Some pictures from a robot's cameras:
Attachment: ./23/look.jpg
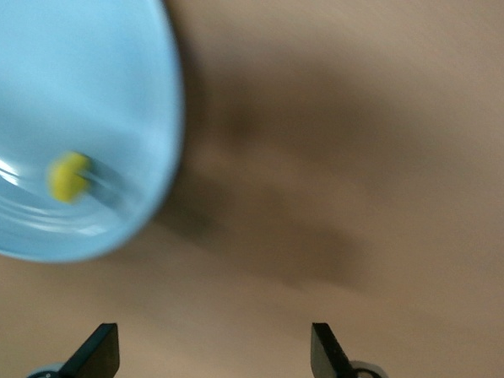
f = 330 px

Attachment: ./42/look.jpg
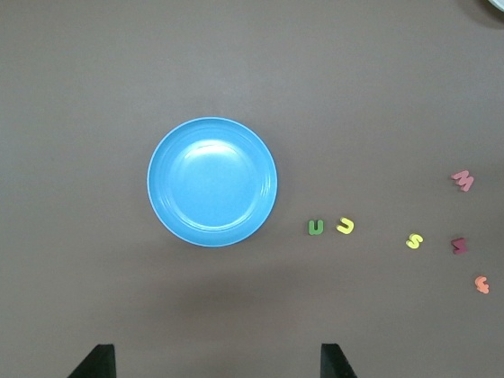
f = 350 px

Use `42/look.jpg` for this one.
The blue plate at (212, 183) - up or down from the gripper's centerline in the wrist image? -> Up.
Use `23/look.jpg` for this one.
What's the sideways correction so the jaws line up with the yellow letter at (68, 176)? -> Left 7.6 centimeters.
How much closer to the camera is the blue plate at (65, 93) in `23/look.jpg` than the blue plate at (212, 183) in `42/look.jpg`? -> 38.7 centimeters.
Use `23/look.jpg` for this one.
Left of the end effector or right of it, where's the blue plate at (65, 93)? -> Left.
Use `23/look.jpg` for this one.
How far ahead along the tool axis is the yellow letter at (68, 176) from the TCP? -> Approximately 1.0 centimeters.
